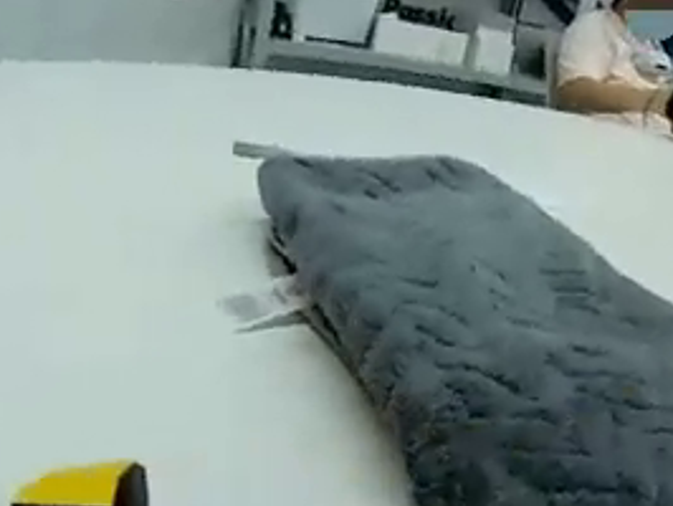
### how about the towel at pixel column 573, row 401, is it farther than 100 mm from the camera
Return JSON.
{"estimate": true}

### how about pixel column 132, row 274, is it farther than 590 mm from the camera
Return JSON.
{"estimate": false}

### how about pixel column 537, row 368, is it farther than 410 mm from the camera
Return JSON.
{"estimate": false}

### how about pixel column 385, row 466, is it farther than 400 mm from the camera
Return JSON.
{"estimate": false}

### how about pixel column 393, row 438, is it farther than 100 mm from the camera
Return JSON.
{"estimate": true}

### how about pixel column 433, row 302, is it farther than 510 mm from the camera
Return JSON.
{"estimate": false}

